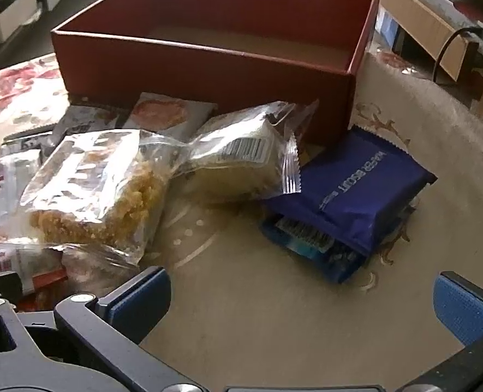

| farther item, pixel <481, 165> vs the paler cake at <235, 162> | pixel <481, 165> |
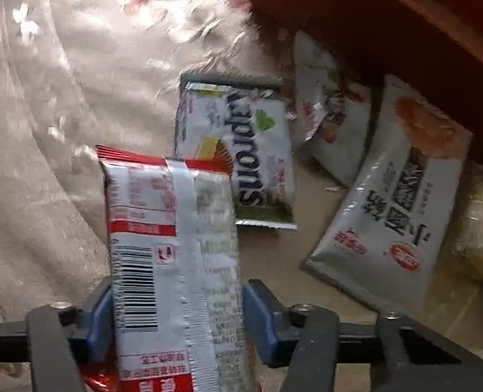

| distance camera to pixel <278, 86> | 0.213 m |
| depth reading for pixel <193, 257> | 0.130 m |
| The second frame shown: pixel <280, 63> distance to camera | 0.241 m |
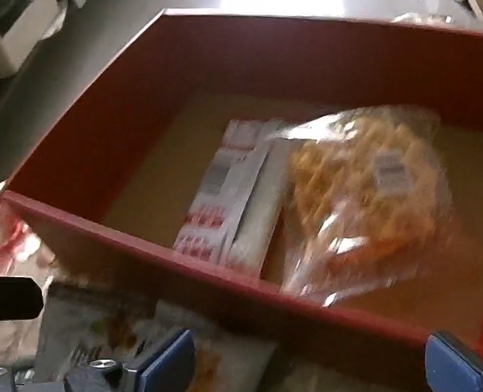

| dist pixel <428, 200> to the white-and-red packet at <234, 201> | 0.112 m |
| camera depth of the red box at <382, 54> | 0.283 m |
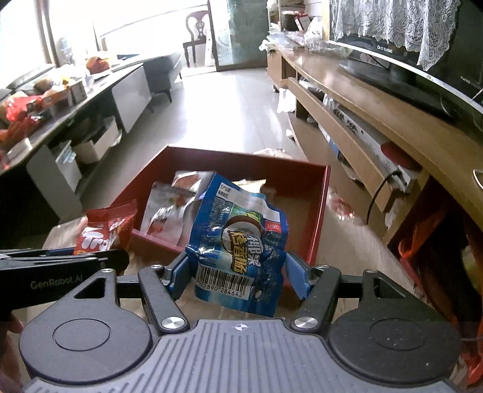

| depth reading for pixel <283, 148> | 0.958 m |
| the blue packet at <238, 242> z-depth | 0.130 m |
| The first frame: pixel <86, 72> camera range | 0.347 m |
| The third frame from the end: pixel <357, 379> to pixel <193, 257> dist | 0.115 m |
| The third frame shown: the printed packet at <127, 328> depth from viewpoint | 0.263 m |
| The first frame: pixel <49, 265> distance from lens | 0.217 m |
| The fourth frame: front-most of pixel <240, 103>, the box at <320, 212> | the box at <320, 212> |
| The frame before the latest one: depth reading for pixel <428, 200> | 0.223 m |
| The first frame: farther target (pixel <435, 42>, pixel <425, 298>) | pixel <435, 42> |
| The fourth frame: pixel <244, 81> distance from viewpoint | 1.839 m |
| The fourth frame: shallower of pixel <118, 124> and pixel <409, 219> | pixel <409, 219> |
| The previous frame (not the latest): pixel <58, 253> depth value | 0.290 m |
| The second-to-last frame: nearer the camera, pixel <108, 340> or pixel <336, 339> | pixel <336, 339> |
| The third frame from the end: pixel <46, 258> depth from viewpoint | 0.166 m |
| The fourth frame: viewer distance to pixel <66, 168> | 0.602 m |
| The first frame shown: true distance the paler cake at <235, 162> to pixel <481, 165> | 0.209 m |
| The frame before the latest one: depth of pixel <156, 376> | 0.102 m |
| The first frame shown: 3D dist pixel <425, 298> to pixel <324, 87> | 0.156 m |
